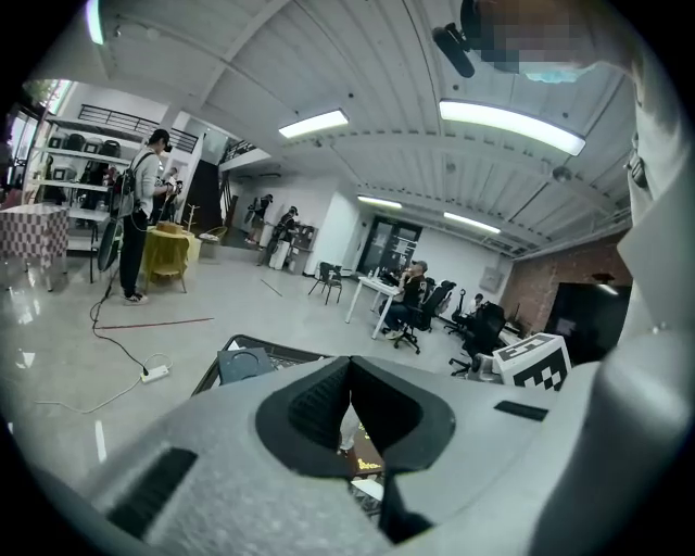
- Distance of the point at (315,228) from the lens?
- Roughly 406 centimeters.
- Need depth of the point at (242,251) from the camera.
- Roughly 344 centimeters.
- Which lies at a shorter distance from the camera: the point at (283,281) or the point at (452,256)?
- The point at (283,281).
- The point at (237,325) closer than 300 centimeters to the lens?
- Yes.
